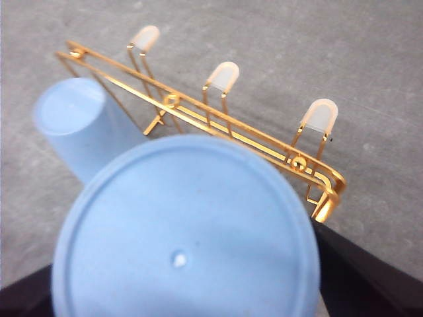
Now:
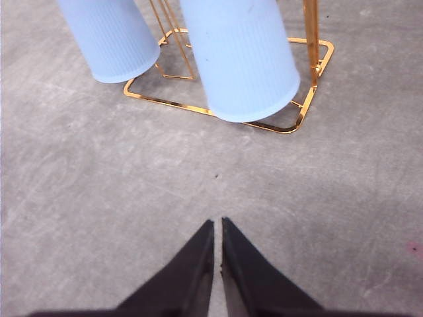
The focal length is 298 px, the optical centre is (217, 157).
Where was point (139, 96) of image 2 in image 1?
hidden
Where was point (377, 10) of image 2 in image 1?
[380, 148]
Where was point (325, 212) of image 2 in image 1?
out of view
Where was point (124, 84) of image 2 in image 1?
hidden
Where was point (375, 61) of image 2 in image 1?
[366, 219]
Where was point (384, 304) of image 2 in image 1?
out of view
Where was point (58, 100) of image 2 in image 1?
[41, 169]
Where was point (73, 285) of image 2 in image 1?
out of view
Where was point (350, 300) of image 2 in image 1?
out of view
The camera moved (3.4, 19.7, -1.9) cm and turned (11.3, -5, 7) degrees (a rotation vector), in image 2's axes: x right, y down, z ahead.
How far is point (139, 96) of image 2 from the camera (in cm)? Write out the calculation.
Same point in image 1: hidden, so can't triangulate
Depth by eye ≈ 36.7 cm
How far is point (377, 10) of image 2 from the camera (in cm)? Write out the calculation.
Same point in image 1: (380, 148)
Lens distortion: small
With the camera's turn undone = (380, 148) rotated by (-11.3, 5, -7) degrees = (418, 185)
Shift in y = 185 - 10 = 175 px
Pixels from centre = 185 - 157 = 28 px
Depth = (focal length · move down - pixels from centre · move ahead) / shift = (298 · 19.7 - 28 · (-1.9)) / 175 = (5870.6 - (-53.2)) / 175 = 5923.8 / 175 = 33.9 cm
